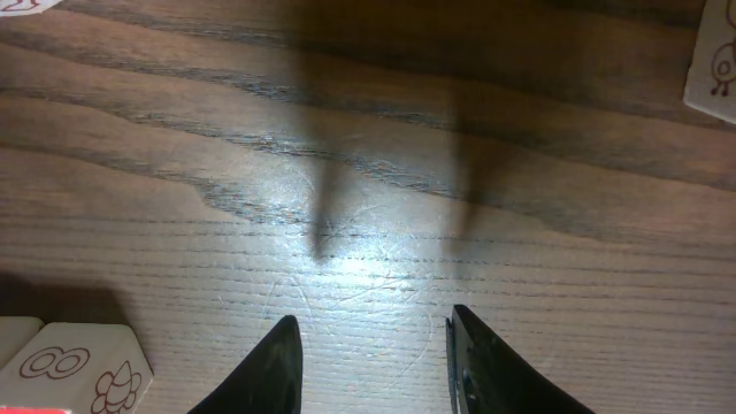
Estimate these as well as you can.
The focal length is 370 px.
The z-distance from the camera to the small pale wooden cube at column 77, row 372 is 0.12 meters.
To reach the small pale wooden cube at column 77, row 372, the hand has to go left.
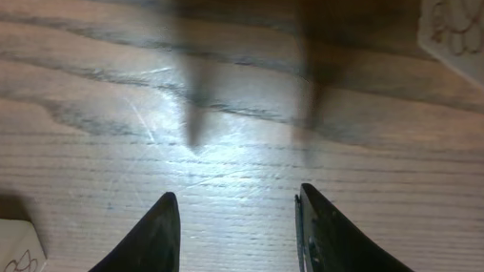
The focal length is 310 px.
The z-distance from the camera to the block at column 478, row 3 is 0.06 meters.
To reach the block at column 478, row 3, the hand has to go right.
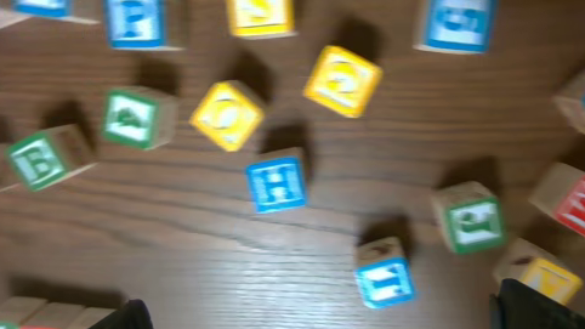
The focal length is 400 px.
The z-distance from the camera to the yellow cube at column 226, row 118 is 0.22 meters.
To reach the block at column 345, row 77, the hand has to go right.
